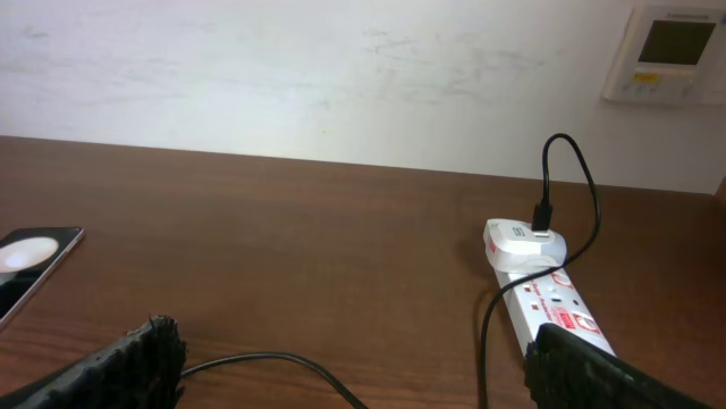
(1) Is the spot at pixel 613,322 out past 20 centimetres from the camera? Answer yes or no.
Solution: Yes.
(2) Can you tell how far the spot at pixel 276,258 is from the camera? Tell me briefly.
Solution: Estimated at 39.6 centimetres.
(3) Determine whether the spot at pixel 92,301 is located at a distance greater than 17 centimetres from the camera. Answer yes or no.
Solution: Yes.
(4) What is the distance between the spot at pixel 84,72 and the spot at pixel 276,258, measured point to point? Tell me briefly.
Solution: That's roughly 49.0 centimetres.
(5) Tell me the distance from the viewpoint to the spot at pixel 329,337. Tell me briefly.
Solution: That's 30.7 centimetres.
(6) How much farther off is the spot at pixel 622,110 than the spot at pixel 499,292? Tell me briefly.
Solution: 21.7 centimetres farther.
(7) What depth would a depth sensor at the camera report for the spot at pixel 84,72? Tell me briefly.
Solution: It's about 59.2 centimetres away.
